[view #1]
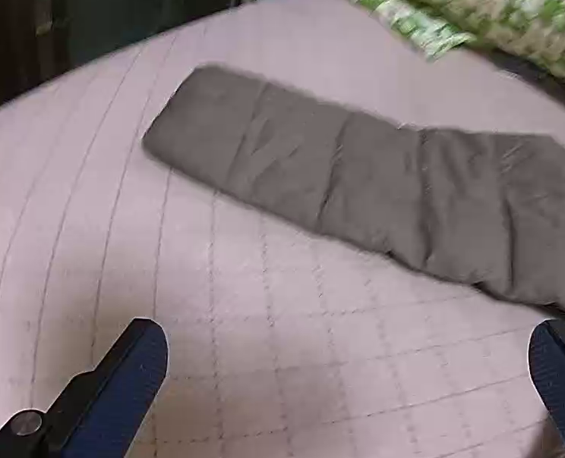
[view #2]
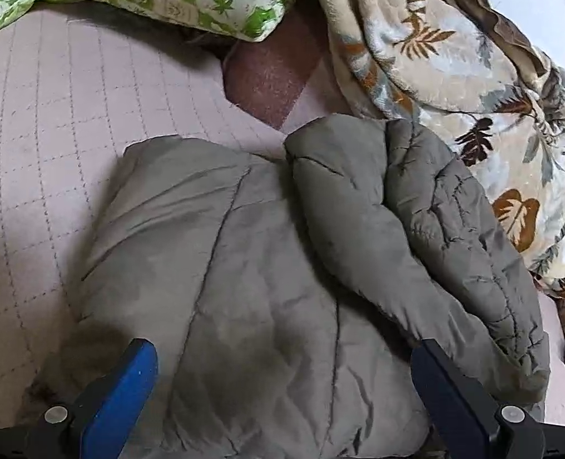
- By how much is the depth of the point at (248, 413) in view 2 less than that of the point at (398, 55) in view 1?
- 40.7 cm
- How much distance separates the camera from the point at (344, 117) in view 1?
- 39.1 cm
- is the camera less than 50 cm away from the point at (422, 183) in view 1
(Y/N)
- Y
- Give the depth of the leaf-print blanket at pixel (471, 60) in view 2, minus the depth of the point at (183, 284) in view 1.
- 11.1 cm
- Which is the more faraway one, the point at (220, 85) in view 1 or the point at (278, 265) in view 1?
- the point at (220, 85) in view 1
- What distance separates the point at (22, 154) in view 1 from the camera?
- 33.1 cm
